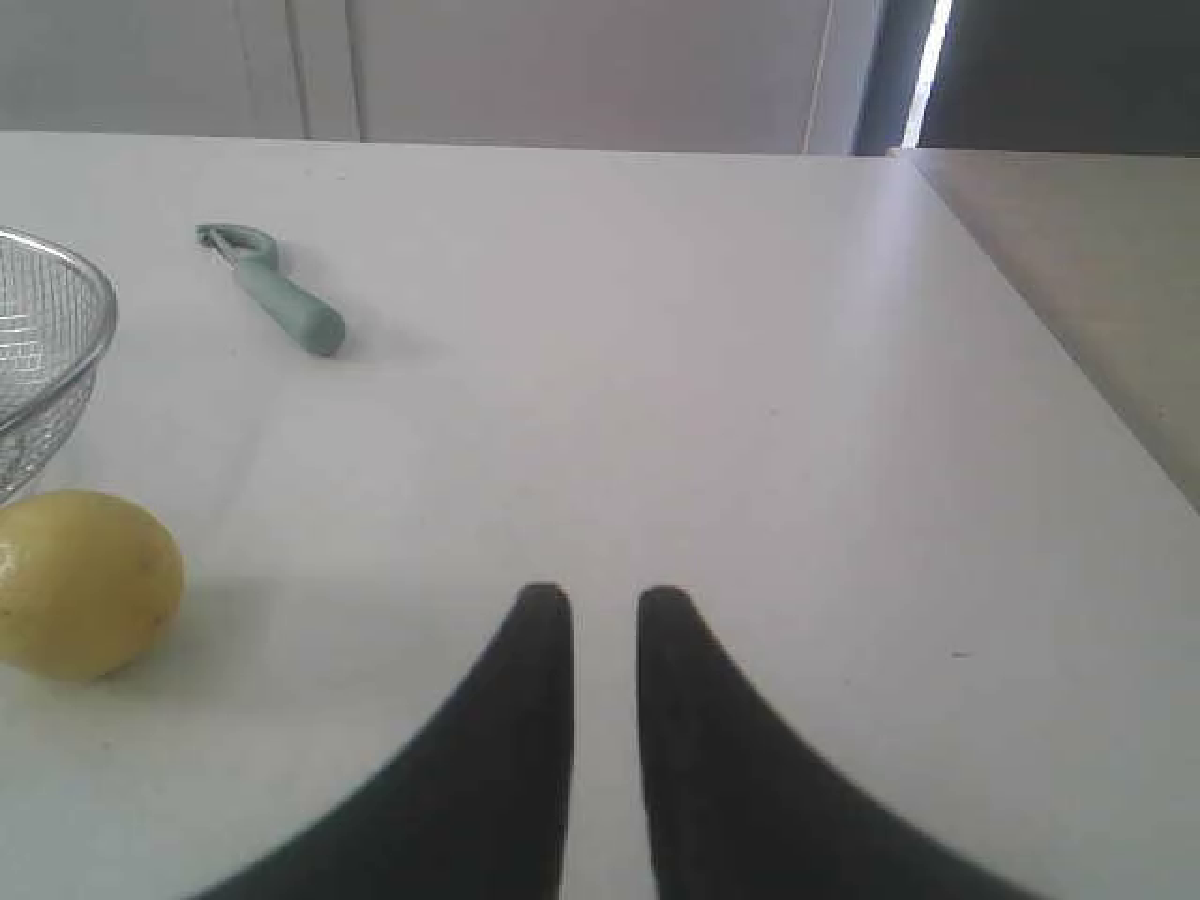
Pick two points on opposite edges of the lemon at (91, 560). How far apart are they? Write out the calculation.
True span ≈ 5.9 cm
Endpoints: (91, 492), (91, 679)
Apparent span = 679 - 492 = 187 px
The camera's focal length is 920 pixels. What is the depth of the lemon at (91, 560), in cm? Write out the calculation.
Distance = focal length * true span / apparent span = 920 * 5.9 / 187 = 29.0 cm
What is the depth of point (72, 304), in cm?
38.7
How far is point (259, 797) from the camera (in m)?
0.267
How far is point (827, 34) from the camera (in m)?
1.015
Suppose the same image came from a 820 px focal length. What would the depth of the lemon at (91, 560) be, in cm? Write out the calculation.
Distance = focal length * true span / apparent span = 820 * 5.9 / 187 = 25.9 cm
